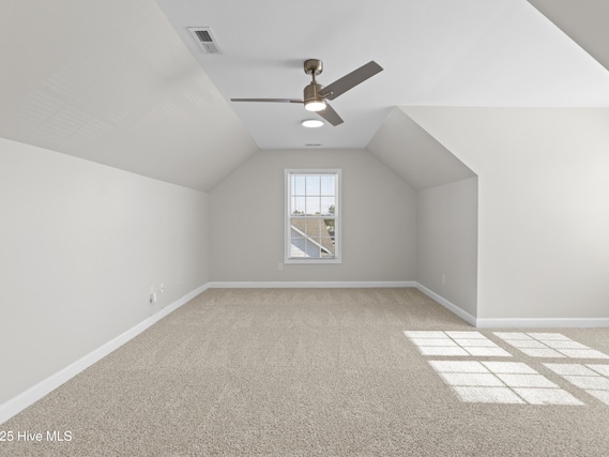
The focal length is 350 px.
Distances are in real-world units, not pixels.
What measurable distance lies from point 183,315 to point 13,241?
8.11 feet

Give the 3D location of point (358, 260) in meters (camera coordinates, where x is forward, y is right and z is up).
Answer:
(6.14, 0.95, -0.57)

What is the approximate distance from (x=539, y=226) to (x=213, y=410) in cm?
374

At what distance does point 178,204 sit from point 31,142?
8.40 ft

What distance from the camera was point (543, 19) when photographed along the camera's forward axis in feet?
6.87

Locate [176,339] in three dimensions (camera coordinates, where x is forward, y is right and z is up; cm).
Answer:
(351, -127, -110)

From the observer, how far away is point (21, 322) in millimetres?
2231

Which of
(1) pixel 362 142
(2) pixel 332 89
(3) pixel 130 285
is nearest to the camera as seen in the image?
(2) pixel 332 89

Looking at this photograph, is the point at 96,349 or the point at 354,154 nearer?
the point at 96,349

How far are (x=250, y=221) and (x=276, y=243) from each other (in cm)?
60

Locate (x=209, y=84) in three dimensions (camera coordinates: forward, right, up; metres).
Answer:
(3.15, -0.84, 1.29)

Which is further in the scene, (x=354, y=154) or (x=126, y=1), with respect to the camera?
(x=354, y=154)

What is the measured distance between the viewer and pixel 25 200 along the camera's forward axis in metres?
2.27

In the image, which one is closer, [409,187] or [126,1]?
[126,1]

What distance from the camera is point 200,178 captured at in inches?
207

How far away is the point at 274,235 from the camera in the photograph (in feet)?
20.2

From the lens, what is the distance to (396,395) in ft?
7.67

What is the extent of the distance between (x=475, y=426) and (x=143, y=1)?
9.90ft

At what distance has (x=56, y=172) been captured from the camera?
2.54m

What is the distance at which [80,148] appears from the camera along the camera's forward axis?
8.82ft

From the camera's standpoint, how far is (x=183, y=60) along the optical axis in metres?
2.65

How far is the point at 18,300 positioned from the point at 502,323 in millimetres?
4314

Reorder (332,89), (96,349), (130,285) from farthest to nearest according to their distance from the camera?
(130,285) > (96,349) > (332,89)
